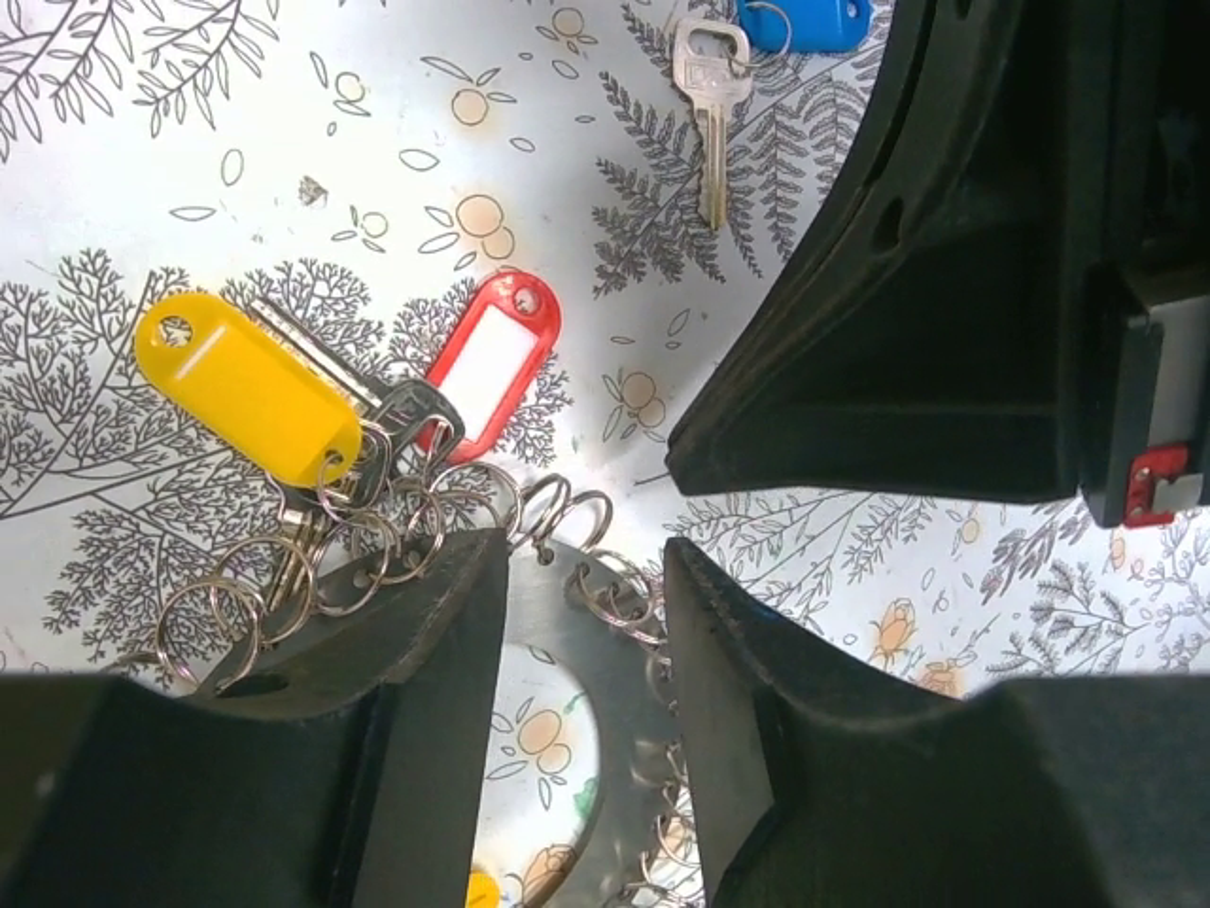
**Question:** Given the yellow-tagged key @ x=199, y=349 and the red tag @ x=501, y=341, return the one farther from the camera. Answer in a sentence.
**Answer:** The red tag is the farther one.

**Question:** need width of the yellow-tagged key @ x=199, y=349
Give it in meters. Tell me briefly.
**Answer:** Just about 0.021 m.

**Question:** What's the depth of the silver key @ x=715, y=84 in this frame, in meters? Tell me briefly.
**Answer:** Looks like 0.196 m.

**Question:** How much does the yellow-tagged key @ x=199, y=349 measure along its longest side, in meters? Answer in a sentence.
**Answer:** I'd put the yellow-tagged key @ x=199, y=349 at 0.049 m.

